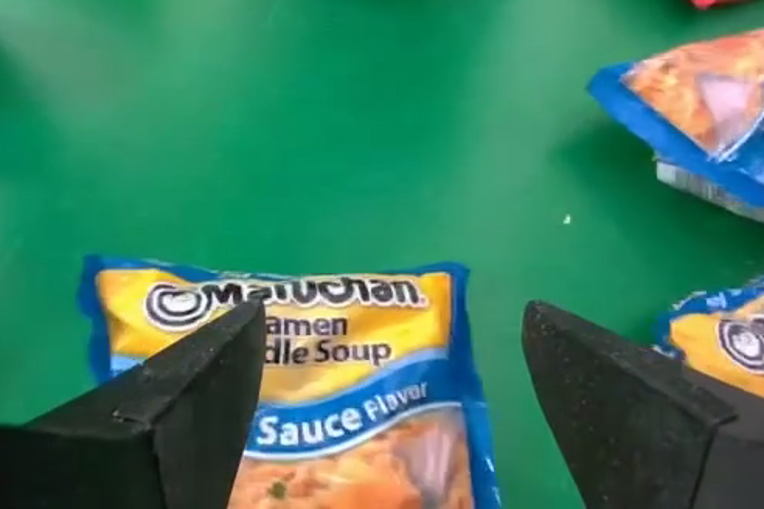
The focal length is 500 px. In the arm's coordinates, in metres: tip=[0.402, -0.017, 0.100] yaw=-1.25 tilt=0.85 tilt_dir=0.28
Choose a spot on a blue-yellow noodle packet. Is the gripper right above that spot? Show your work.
Blue-yellow noodle packet: pixel (371, 432)
Spot straight below the gripper: (375, 384)
Error right in the picture ≈ -0.002 m
Error up in the picture ≈ -0.014 m
Picture right, in the arm's axes = (cos(yaw), sin(yaw)) = (cos(-1.25), sin(-1.25)) = (0.315, -0.949)
Picture up, in the arm's axes = (-sin(yaw), cos(yaw)) = (0.949, 0.315)
Move = error right × picture right + error up × picture up = -0.002 × (0.315, -0.949) + (-0.014) × (0.949, 0.315) = (-0.014, -0.003) m
New position = tip + move = (0.402, -0.017) + (-0.014, -0.003) = (0.388, -0.020) m
Length of the move = √((-0.014)² + (-0.003)²) = 0.014 m
Lined up (within 0.02 m)? 0.014 < 0.02, so yes
